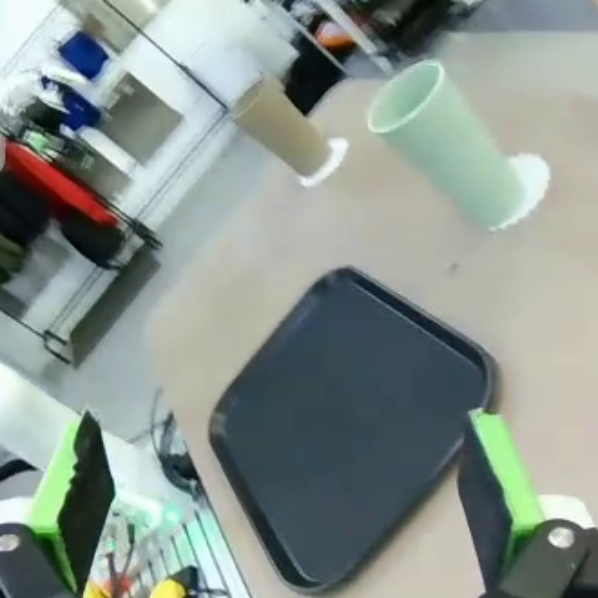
how wide would u say the mint cup located at (488, 189) is
Measure in centimeters. Roughly is fine. Reply in plain English.
Answer: The real width of the mint cup located at (488, 189) is roughly 7 centimeters.
Report the depth value at the tan cup located at (267, 115). Measure in centimeters. Roughly is fine. Reply in plain English.
Answer: Along the camera's viewing axis, the tan cup located at (267, 115) is 93 centimeters out.
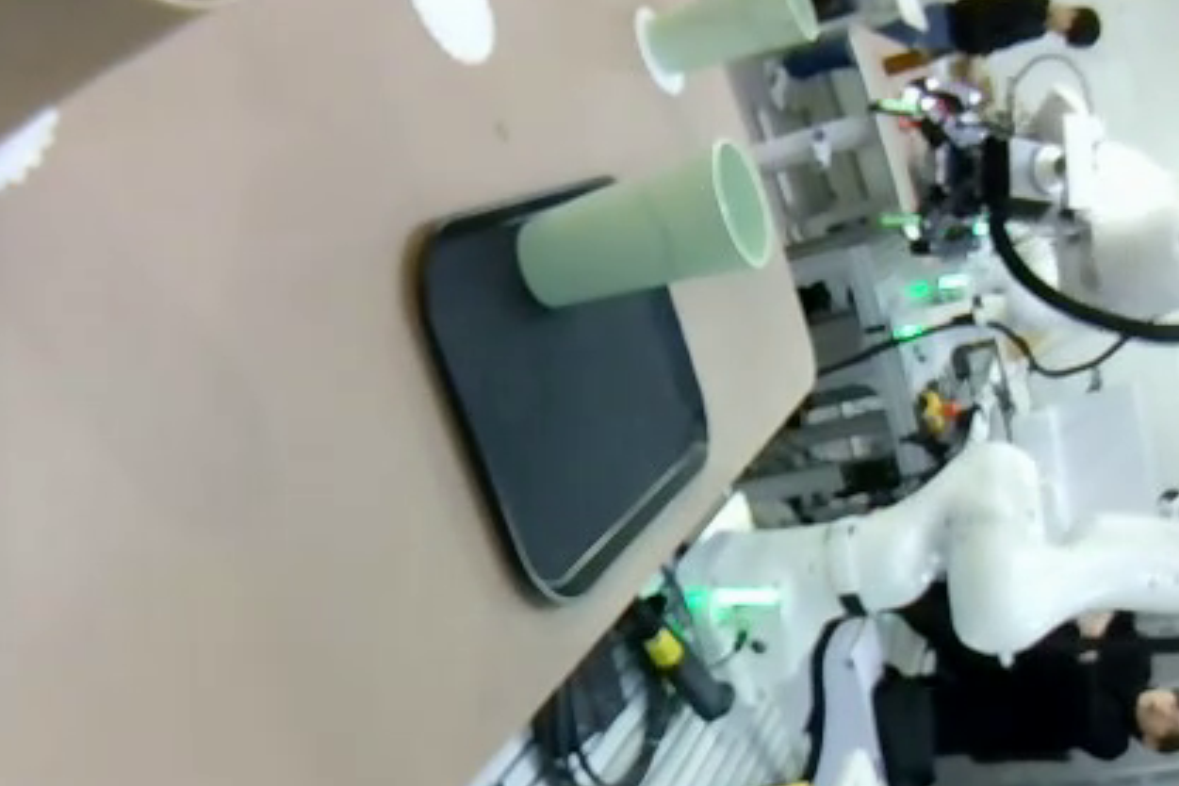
Report the depth value at the mint cup located at (691, 221). Measure in centimeters. Roughly is fine. Reply in plain English.
Answer: Along the camera's viewing axis, the mint cup located at (691, 221) is 62 centimeters out.
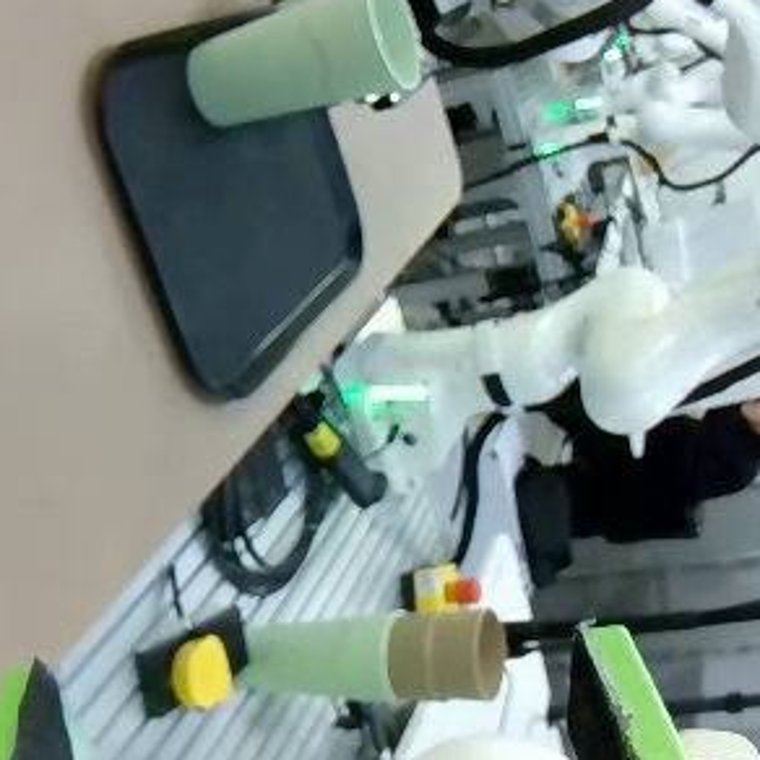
Report the depth value at the mint cup located at (334, 48). Measure in centimeters. Roughly is fine. Reply in plain English.
Answer: Along the camera's viewing axis, the mint cup located at (334, 48) is 63 centimeters out.
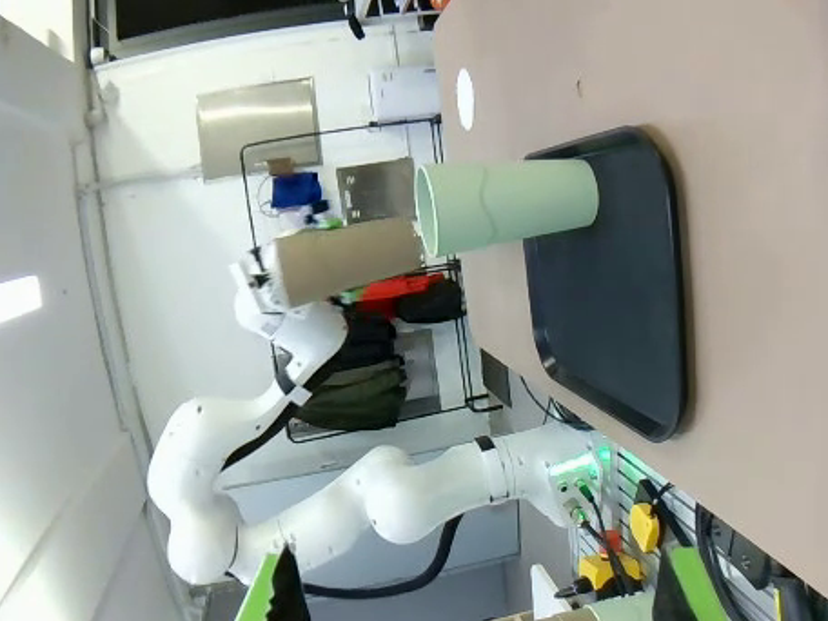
Report the depth value at the mint cup. Measure in centimeters. Roughly is fine. Reply in plain English.
Answer: Along the camera's viewing axis, the mint cup is 54 centimeters out.
